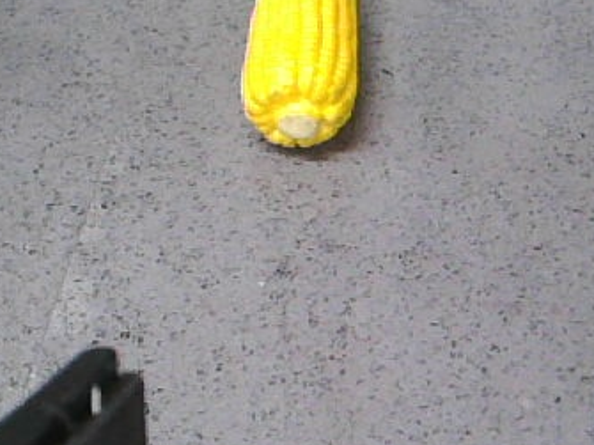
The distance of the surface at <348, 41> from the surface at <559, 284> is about 0.141 m.
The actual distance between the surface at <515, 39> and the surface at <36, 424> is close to 0.400 m.
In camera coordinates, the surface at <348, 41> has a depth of 0.389 m.
